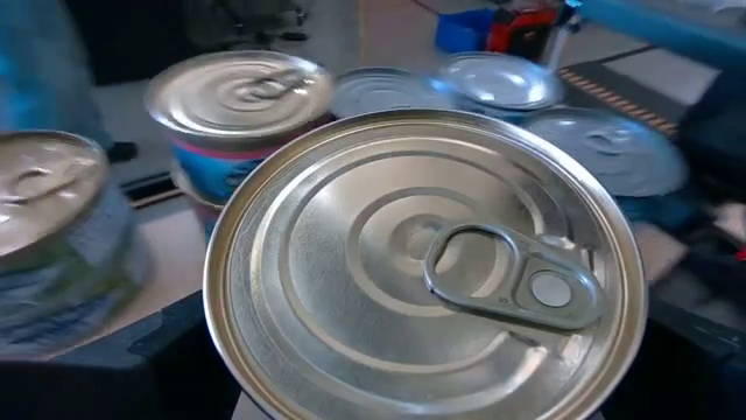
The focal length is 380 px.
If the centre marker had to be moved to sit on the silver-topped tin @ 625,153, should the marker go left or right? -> right
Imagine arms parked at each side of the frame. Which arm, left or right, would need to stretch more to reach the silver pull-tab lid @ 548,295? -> left
